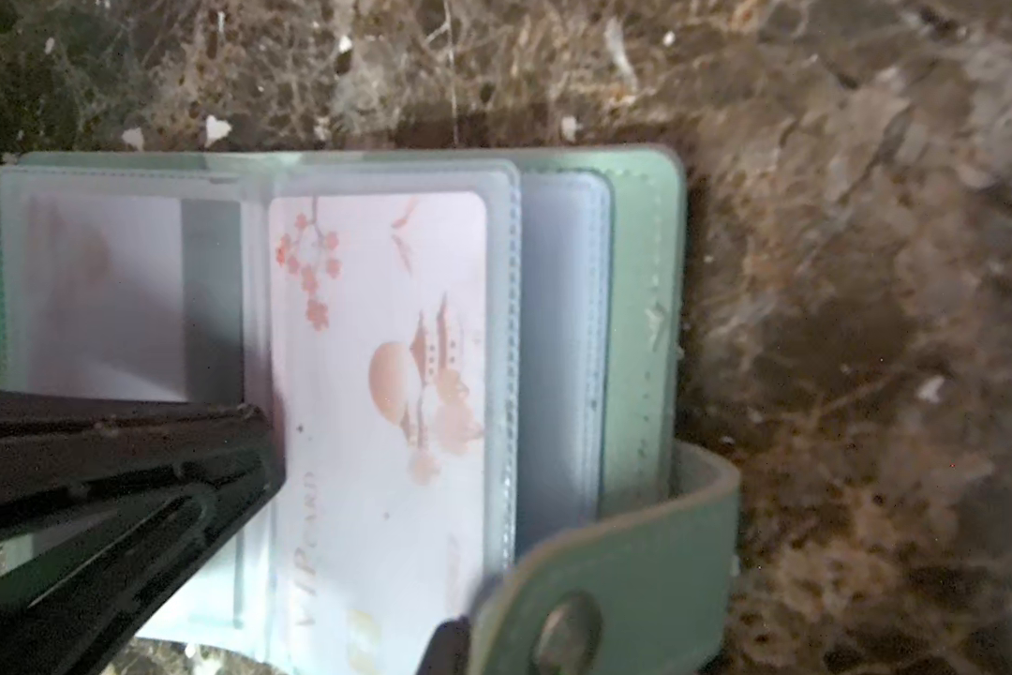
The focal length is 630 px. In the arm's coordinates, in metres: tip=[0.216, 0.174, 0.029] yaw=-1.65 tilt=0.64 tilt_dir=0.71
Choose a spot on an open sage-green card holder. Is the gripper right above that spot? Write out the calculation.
Open sage-green card holder: at (640, 256)
Where the gripper would land: (545, 595)
Gap right in the image: about 0.020 m
Gap up in the image: about 0.055 m
Image right, in the arm's axes = (cos(yaw), sin(yaw)) = (cos(-1.65), sin(-1.65)) = (-0.079, -0.997)
Image up, in the arm's axes = (-sin(yaw), cos(yaw)) = (0.997, -0.079)
Move = gap right * image right + gap up * image up = 0.020 * (-0.079, -0.997) + 0.055 * (0.997, -0.079) = (0.053, -0.024) m
Goal = tip + move = (0.216, 0.174) + (0.053, -0.024) = (0.269, 0.150) m
Length of the move = sqrt(0.053^2 + (-0.024)^2) = 0.058 m
Lined up (within 0.02 m)? 0.058 >= 0.02, so no
